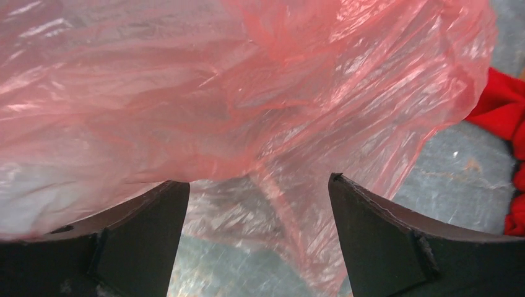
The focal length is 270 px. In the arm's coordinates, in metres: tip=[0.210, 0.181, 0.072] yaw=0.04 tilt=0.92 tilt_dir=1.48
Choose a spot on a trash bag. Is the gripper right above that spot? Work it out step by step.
Trash bag: pixel (241, 96)
Spot straight below the gripper: (246, 172)
Offset right in the image ~ -0.005 m
Offset up in the image ~ 0.060 m
Image right, in the arm's axes = (cos(yaw), sin(yaw)) = (cos(0.04), sin(0.04)) = (0.999, 0.040)
Image up, in the arm's axes = (-sin(yaw), cos(yaw)) = (-0.040, 0.999)
Move = offset right * image right + offset up * image up = -0.005 * (0.999, 0.040) + 0.060 * (-0.040, 0.999) = (-0.007, 0.060) m
Target = tip + move = (0.210, 0.181) + (-0.007, 0.060) = (0.203, 0.241) m
Distance to move = sqrt((-0.007)**2 + 0.060**2) = 0.060 m
Lined up (within 0.02 m)? 0.060 >= 0.02, so no
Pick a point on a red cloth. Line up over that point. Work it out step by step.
Red cloth: pixel (498, 112)
Spot straight below the gripper: (246, 172)
Offset right in the image ~ 0.214 m
Offset up in the image ~ 0.049 m
Image right, in the arm's axes = (cos(yaw), sin(yaw)) = (cos(0.04), sin(0.04)) = (0.999, 0.040)
Image up, in the arm's axes = (-sin(yaw), cos(yaw)) = (-0.040, 0.999)
Move = offset right * image right + offset up * image up = 0.214 * (0.999, 0.040) + 0.049 * (-0.040, 0.999) = (0.212, 0.058) m
Target = tip + move = (0.210, 0.181) + (0.212, 0.058) = (0.422, 0.239) m
Distance to move = sqrt(0.212**2 + 0.058**2) = 0.220 m
Lined up already (within 0.02 m)? 0.220 >= 0.02, so no
